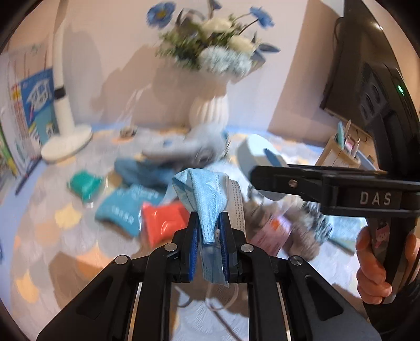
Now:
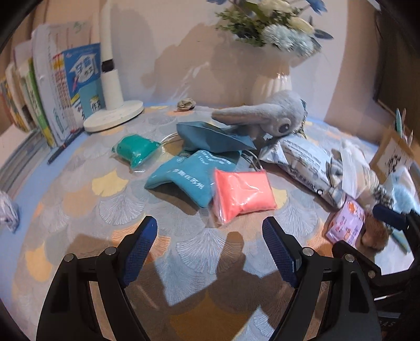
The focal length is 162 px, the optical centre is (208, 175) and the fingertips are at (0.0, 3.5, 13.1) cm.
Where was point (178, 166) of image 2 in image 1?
[116, 202]
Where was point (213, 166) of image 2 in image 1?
[141, 202]
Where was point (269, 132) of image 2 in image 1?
[192, 164]
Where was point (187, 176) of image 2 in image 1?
[121, 212]
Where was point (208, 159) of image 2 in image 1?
[139, 194]
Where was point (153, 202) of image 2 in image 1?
[102, 231]
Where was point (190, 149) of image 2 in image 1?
[127, 181]
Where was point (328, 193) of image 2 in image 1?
[250, 214]
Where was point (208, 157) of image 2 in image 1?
[139, 192]
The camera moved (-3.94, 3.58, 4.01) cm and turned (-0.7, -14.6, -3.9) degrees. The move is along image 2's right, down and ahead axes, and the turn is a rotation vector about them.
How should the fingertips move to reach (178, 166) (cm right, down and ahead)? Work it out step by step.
Same point in image 1: (116, 202)
Lens distortion: too large to triangulate
Depth ≈ 15.1 cm
Right of the camera = (x - centre x) * depth / focal length = (178 - 208) * 15.1 / 162 = -2.8 cm
Down from the camera = (y - centre y) * depth / focal length = (166 - 175) * 15.1 / 162 = -0.8 cm
Offset = (right, down, depth) - fingertips = (-2.8, -0.8, 15.1) - (0.0, 3.5, 13.1) = (-2.8, -4.3, 2.0) cm
Between the fingers? no
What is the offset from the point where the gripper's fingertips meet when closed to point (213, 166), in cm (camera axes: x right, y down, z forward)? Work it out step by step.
Same point in image 1: (141, 202)
Lens distortion: too large to triangulate
Depth ≈ 17.2 cm
Right of the camera = (x - centre x) * depth / focal length = (213 - 208) * 17.2 / 162 = 0.5 cm
Down from the camera = (y - centre y) * depth / focal length = (166 - 175) * 17.2 / 162 = -1.0 cm
Offset = (right, down, depth) - fingertips = (0.5, -1.0, 17.2) - (0.0, 3.5, 13.1) = (0.5, -4.5, 4.1) cm
Between the fingers? no
